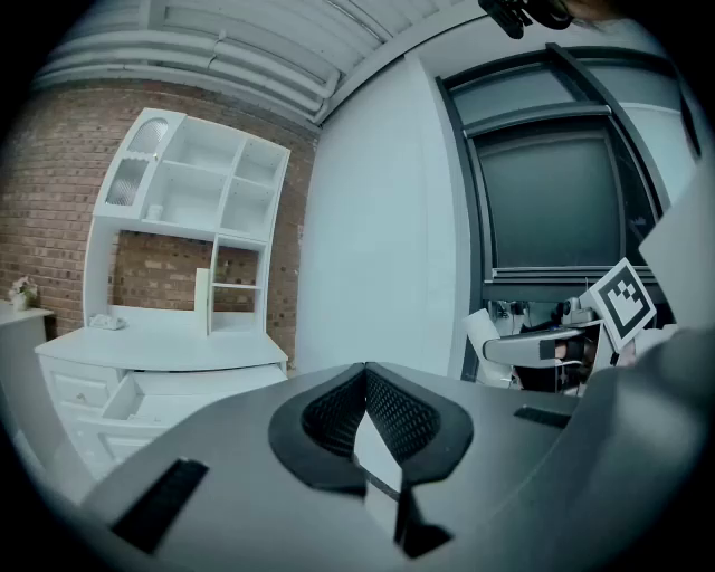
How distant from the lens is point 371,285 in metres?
0.798

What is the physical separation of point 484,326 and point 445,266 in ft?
1.170

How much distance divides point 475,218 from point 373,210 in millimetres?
490

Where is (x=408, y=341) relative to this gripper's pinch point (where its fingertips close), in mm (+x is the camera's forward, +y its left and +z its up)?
(541, -184, -180)

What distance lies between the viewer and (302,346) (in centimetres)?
119.5

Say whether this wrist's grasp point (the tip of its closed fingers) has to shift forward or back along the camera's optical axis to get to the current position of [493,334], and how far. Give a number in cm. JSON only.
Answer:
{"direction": "forward", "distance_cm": 5.1}

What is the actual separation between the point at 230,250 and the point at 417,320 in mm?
1181

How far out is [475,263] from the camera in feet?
2.116

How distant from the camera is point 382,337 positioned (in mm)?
732

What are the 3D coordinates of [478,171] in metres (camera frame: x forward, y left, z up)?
(0.654, -0.593, 0.567)

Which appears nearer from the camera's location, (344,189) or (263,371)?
(263,371)

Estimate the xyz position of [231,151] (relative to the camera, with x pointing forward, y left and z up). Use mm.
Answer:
(769, 843, 869)

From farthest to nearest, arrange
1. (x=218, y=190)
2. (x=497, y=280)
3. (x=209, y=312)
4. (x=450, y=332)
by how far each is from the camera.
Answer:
(x=218, y=190)
(x=209, y=312)
(x=497, y=280)
(x=450, y=332)

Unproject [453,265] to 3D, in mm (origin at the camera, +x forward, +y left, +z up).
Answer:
(472, -278, 56)

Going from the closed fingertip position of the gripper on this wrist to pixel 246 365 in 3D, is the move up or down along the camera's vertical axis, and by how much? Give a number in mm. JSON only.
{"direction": "down", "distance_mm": 237}

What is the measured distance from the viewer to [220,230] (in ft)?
2.223

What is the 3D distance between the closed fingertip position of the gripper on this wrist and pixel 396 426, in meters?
0.047

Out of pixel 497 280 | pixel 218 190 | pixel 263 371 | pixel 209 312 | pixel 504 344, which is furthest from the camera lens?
pixel 218 190

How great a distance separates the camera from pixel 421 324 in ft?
2.032

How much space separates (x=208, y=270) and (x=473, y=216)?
1251 mm

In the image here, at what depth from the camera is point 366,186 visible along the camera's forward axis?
86.7 centimetres

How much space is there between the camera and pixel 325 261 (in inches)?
41.67

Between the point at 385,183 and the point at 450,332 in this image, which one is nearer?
the point at 450,332

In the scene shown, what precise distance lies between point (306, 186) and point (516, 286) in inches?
63.39

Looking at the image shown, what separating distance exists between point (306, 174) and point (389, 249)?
1174mm

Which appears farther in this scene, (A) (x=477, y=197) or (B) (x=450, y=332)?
(A) (x=477, y=197)

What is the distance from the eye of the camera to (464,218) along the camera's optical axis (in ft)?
1.941
